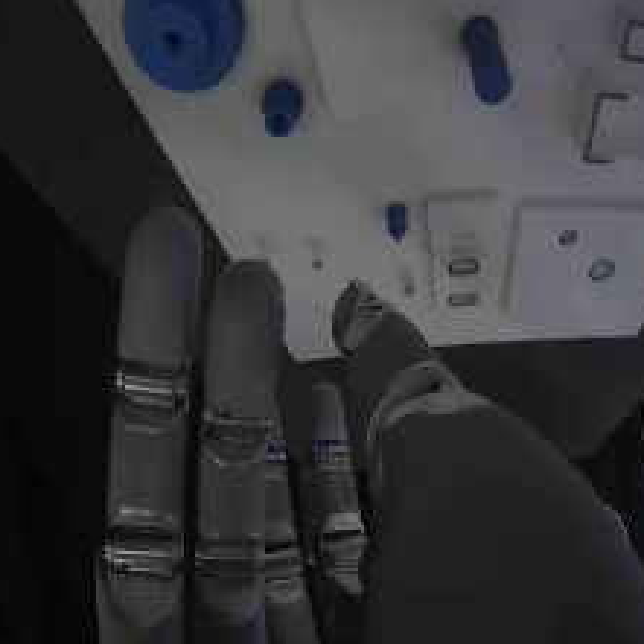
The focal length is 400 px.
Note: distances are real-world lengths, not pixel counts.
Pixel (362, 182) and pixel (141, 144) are 15 centimeters apart.
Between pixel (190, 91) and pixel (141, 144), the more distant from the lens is pixel (141, 144).
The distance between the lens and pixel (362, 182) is 26 centimeters.
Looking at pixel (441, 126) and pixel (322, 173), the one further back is pixel (322, 173).
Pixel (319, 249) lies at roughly 31 centimeters from the camera.
